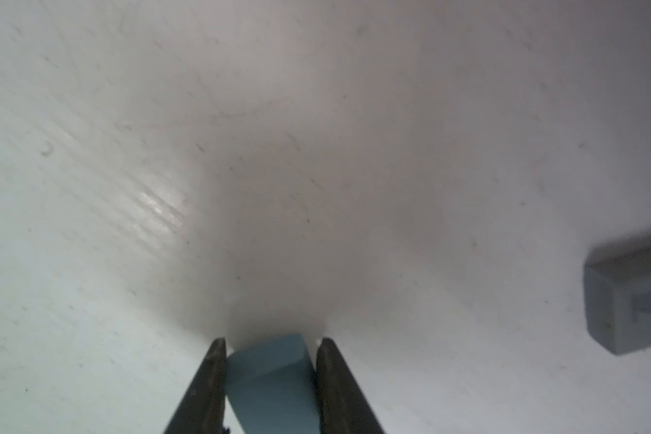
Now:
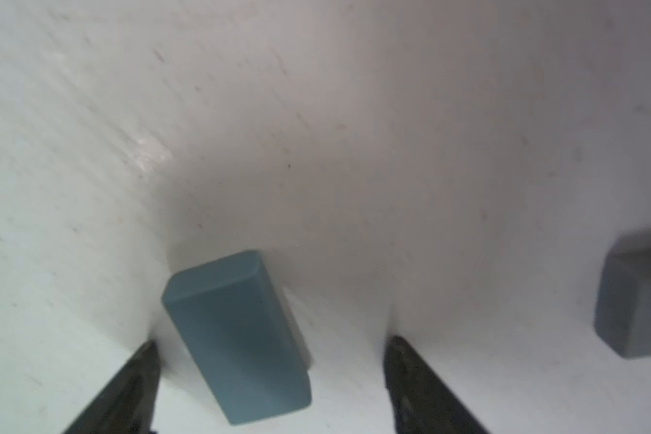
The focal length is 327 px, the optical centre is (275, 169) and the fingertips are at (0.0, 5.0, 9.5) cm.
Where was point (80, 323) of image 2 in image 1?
[138, 377]
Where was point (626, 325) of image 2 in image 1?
[610, 325]
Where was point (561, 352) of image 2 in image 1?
[561, 356]
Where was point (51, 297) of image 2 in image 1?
[113, 355]
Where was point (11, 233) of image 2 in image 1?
[80, 301]
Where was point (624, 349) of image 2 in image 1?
[614, 347]
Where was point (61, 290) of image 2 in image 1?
[121, 348]
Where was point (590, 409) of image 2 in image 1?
[602, 407]
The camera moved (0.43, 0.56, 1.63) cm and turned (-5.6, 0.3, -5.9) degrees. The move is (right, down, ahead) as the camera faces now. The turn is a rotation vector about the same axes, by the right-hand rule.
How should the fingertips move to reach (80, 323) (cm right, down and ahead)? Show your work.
In image 1: (138, 377)
Lens distortion: small
Without the rotation = (138, 377) rotated by (5.6, -0.3, 5.9) degrees = (125, 321)
Disparity in x = 125 − 80 = 45 px
Pixels from centre = 125 − 275 = -150 px
Depth = (focal length × move right − pixels from centre × move ahead) ÷ disparity = (327 × 0.43 − (-150) × 1.63) ÷ 45 = (140.61 − (-244.5)) ÷ 45 = 385.11 ÷ 45 = 8.6 cm
Right of the camera ≈ -5.1 cm
Down from the camera ≈ 3.8 cm
Offset = (right, down, depth) − fingertips = (-5.1, 3.8, 8.6) − (0.0, 5.0, 9.5) = (-5.1, -1.2, -0.9) cm
Between the fingers? no
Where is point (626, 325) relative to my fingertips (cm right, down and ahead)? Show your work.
In image 1: (610, 325)
Lens distortion: small
Without the rotation = (610, 325) rotated by (5.6, -0.3, 5.9) degrees = (576, 318)
Disparity in x = 576 − 626 = -50 px
Pixels from centre = 576 − 275 = 301 px
Depth = (focal length × move right − pixels from centre × move ahead) ÷ disparity = (327 × 0.43 − 301 × 1.63) ÷ (-50) = (140.61 − 490.63) ÷ (-50) = -350.02 ÷ (-50) = 7.0 cm
Right of the camera ≈ 7.5 cm
Down from the camera ≈ 3.1 cm
Offset = (right, down, depth) − fingertips = (7.5, 3.1, 7.0) − (0.0, 5.0, 9.5) = (7.5, -1.9, -2.5) cm
Between the fingers? no
